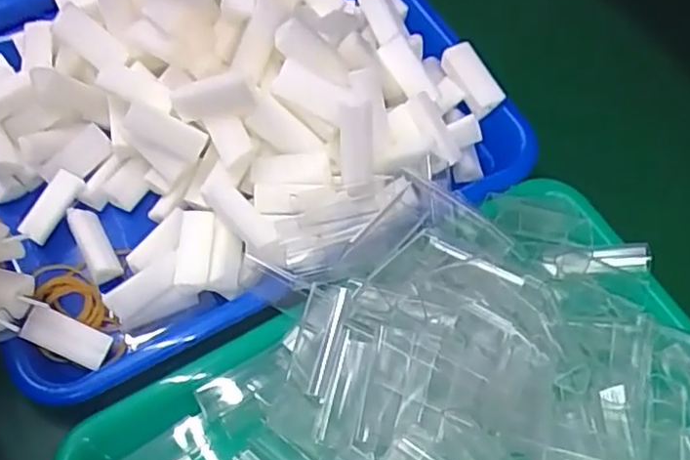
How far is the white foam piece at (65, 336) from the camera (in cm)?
36.1
